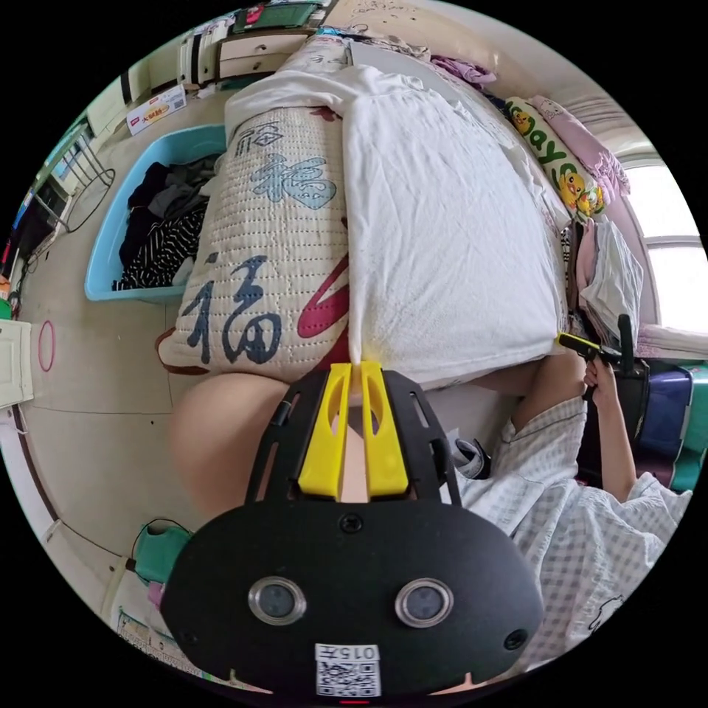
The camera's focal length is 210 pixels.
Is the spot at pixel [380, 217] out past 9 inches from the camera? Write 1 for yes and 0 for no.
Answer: 0
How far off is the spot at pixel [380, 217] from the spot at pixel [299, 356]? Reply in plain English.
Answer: Around 5.1 inches.
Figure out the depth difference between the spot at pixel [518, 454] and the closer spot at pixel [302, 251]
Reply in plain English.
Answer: 5.3 inches farther.
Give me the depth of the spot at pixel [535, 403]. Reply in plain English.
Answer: Around 13.2 inches.
